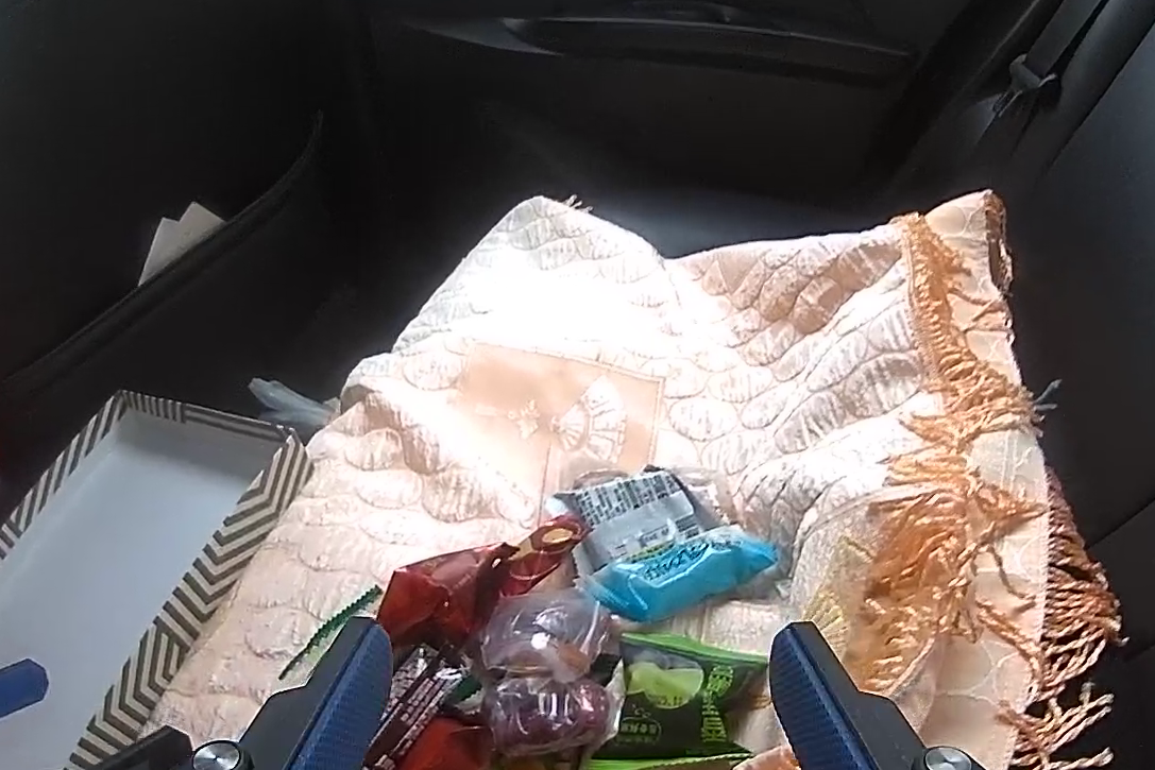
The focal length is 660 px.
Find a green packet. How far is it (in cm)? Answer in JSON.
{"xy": [683, 686], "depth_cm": 22.9}
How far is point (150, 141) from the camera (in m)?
0.379
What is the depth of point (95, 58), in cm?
28.4
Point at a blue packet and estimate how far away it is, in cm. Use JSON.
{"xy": [678, 576], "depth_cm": 27.1}
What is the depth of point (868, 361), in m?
0.307
